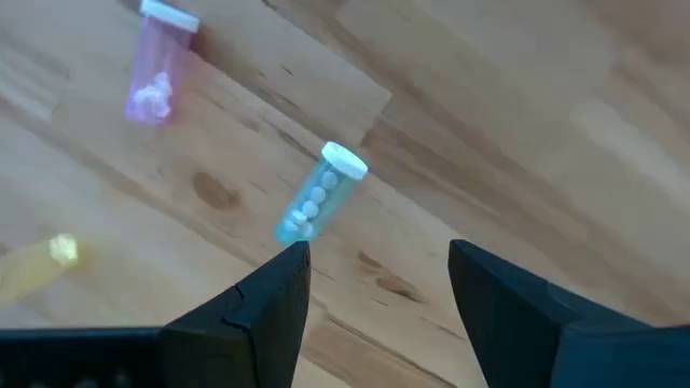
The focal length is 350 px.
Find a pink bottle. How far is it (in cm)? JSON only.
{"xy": [170, 26], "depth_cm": 18.6}
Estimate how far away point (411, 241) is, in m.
0.217
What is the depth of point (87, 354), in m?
0.035
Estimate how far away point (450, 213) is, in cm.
21.1
